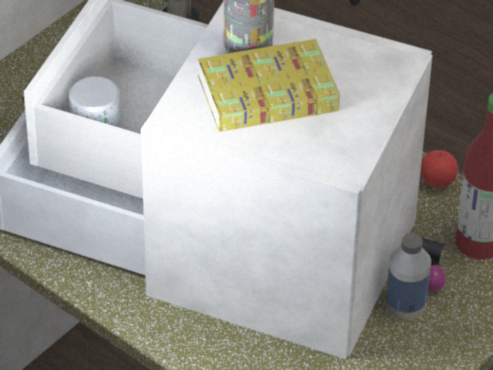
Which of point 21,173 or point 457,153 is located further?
point 457,153

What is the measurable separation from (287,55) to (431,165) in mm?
420

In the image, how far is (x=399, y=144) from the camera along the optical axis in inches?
117.61

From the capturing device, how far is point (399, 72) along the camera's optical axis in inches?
118.23

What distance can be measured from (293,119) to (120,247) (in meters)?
0.382

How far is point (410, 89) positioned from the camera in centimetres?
298.0

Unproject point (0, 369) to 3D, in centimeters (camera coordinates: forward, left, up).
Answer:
(401.6, 46.9, -35.2)

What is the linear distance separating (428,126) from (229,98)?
1.710 metres

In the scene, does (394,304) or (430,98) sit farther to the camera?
(430,98)

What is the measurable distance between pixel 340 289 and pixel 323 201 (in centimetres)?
16.9

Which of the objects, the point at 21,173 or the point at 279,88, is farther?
the point at 21,173

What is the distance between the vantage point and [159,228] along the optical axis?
3045 millimetres

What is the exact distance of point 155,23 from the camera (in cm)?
316.8

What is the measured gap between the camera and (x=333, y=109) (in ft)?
9.645

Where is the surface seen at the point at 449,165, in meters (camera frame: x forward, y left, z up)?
(3.294, -0.317, 0.031)

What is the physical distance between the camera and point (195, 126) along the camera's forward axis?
2.920 m

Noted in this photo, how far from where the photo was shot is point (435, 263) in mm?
3204
